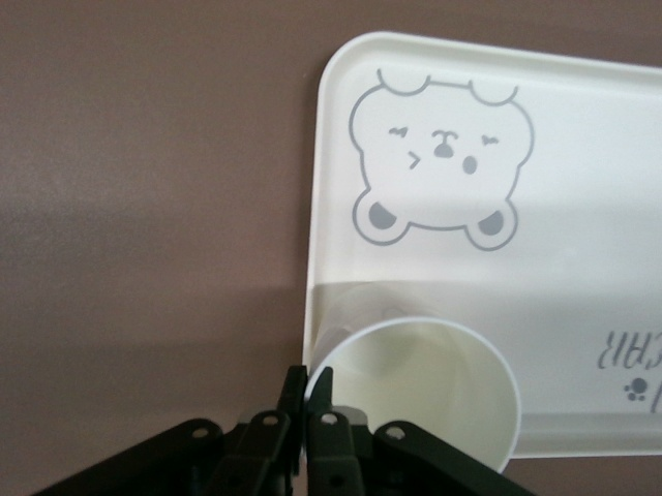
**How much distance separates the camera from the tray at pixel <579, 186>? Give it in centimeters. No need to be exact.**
23 centimeters

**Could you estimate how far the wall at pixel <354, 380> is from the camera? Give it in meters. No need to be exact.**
0.22 meters

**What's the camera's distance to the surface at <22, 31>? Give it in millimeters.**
183 millimeters

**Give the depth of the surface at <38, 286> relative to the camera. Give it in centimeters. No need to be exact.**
19 centimeters

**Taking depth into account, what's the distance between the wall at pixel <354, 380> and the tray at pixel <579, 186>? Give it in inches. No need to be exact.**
7 inches

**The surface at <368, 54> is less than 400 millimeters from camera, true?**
yes

